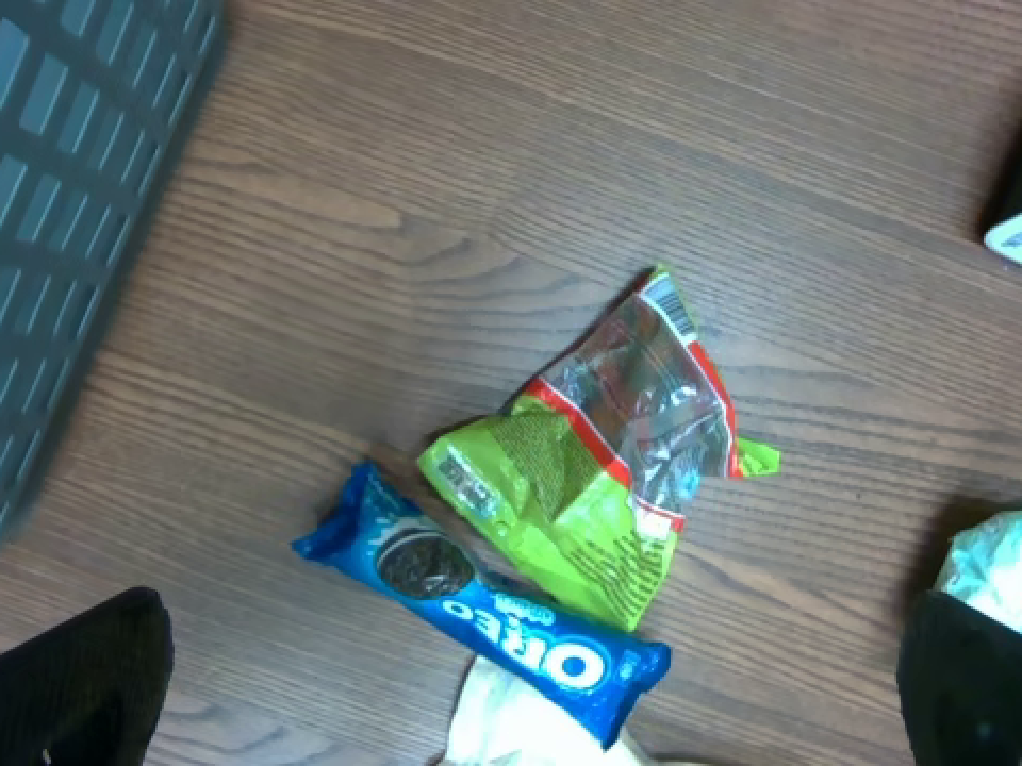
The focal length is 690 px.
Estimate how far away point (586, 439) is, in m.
0.348
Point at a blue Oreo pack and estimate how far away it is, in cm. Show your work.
Location: (590, 667)
Edge pixels: (337, 508), (636, 697)
Size in pixels = √((636 - 337)² + (697 - 508)²) = 354 px
Actual size ≈ 17.9 cm
Distance from the camera = focal length · actual size / size in pixels = 690 · 17.9 / 354 = 34.9 cm
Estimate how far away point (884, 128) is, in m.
0.392
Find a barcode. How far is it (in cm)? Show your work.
Location: (661, 294)
Edge pixels: (652, 282), (694, 329)
Size in pixels = √((694 - 652)² + (329 - 282)²) = 63 px
Actual size ≈ 3.3 cm
Distance from the camera = focal length · actual size / size in pixels = 690 · 3.3 / 63 = 36.1 cm
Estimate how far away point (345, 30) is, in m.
0.374
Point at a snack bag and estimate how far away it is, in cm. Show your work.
Location: (571, 475)
Edge pixels: (507, 556), (723, 387)
Size in pixels = √((723 - 507)² + (556 - 387)²) = 274 px
Actual size ≈ 14.0 cm
Distance from the camera = focal length · actual size / size in pixels = 690 · 14.0 / 274 = 35.3 cm
